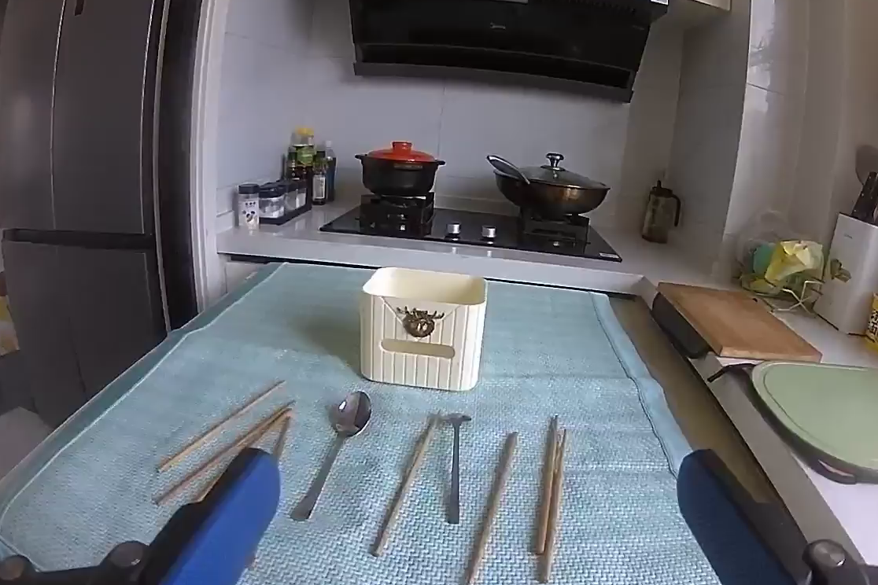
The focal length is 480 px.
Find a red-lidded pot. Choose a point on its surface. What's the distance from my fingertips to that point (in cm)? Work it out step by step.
Where the fingertips would meet: pixel (480, 440), depth: about 12.9 cm
Red-lidded pot: pixel (398, 169), depth: about 125.0 cm
Ahead = object depth - fingertip depth = 125.0 - 12.9 = 112.1 cm
Right of the fingertips: about -21.0 cm
Down from the fingertips: about -40.7 cm
Distance = sqrt(ahead^2 + right^2 + down^2) = sqrt(112.1^2 + (-21.0)^2 + (-40.7)^2) = 121.1 cm
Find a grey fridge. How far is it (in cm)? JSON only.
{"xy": [66, 248], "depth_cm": 104.9}
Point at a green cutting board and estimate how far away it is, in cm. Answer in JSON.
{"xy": [866, 421], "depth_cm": 48.2}
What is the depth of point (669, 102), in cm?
145.9
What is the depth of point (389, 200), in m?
1.309
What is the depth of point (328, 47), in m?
1.436
